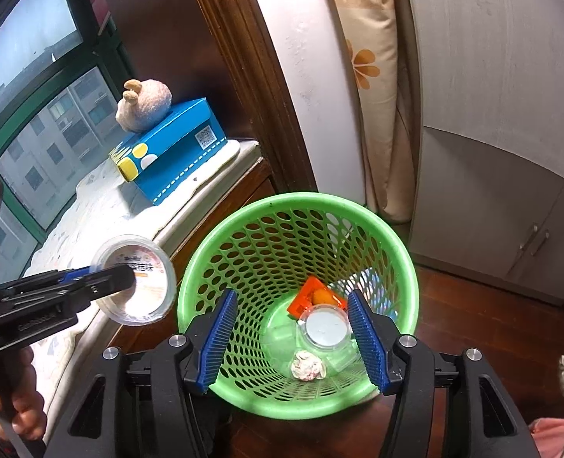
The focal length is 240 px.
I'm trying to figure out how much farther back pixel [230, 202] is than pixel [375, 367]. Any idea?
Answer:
28.3 centimetres.
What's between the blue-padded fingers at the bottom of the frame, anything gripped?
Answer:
Nothing is gripped; those fingers are open in front of the green basket.
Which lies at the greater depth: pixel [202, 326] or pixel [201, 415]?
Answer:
Pixel [201, 415].
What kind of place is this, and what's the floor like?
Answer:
It's an indoor room by a window, with a dark reddish-brown wood-look floor.
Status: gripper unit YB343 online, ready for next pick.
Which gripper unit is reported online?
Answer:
Gripper unit YB343 is reported online.
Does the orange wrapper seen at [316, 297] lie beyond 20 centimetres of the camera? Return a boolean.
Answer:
True
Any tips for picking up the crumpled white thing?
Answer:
Pinch it lightly from the sides, since it looks soft and squashes easily.
